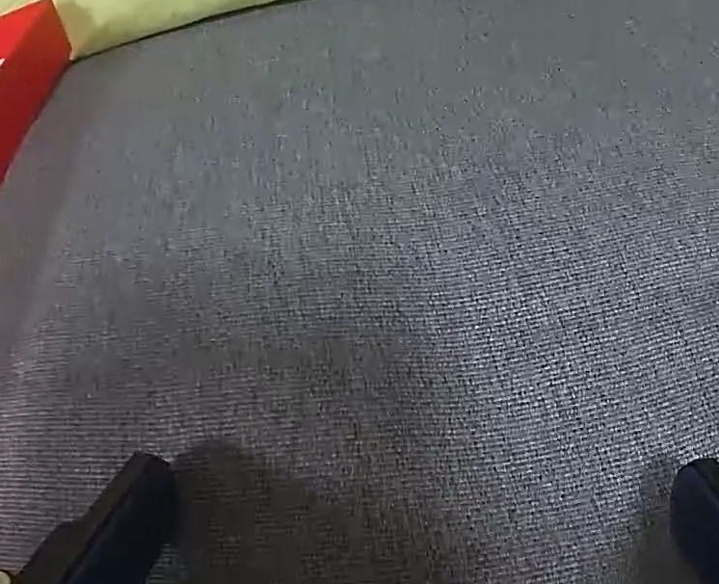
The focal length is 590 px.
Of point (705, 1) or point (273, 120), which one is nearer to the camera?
point (273, 120)

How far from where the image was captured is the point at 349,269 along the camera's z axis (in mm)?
139

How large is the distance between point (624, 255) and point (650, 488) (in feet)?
0.19

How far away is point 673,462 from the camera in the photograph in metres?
0.10

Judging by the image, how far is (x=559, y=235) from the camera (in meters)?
0.14

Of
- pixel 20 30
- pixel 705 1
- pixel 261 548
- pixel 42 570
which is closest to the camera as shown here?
pixel 42 570

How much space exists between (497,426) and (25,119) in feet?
0.68

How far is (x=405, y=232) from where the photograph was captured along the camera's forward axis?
5.64 inches

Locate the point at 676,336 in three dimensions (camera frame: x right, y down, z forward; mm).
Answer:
(68, 10, 115)

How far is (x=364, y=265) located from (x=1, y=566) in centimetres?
11.0

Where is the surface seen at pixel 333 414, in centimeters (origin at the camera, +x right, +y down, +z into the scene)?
(-0.5, 2.4, 11.7)

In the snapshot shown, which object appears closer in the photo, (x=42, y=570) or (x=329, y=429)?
(x=42, y=570)

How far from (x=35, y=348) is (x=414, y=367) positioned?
9.6 cm

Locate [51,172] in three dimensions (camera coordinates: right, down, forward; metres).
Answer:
(-0.107, -0.040, 0.182)

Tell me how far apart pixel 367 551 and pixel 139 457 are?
45 millimetres

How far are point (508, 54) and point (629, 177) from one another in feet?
0.23

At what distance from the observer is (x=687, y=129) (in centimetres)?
15.3

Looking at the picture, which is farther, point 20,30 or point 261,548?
point 20,30

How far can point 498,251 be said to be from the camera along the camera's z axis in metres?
0.14

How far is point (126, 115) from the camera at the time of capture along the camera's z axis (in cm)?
19.5

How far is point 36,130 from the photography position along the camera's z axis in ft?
0.67

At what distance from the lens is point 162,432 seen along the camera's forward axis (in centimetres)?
11.8

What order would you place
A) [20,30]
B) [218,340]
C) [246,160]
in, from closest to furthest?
[218,340]
[246,160]
[20,30]
